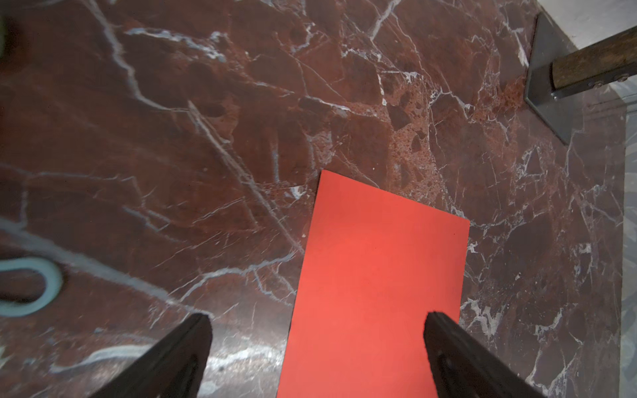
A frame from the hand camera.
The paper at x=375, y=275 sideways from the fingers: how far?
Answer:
right 2.1 inches
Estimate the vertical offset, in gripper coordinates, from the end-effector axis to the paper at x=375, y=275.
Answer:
down 2.5 inches
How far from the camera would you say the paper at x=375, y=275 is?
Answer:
8.0 inches
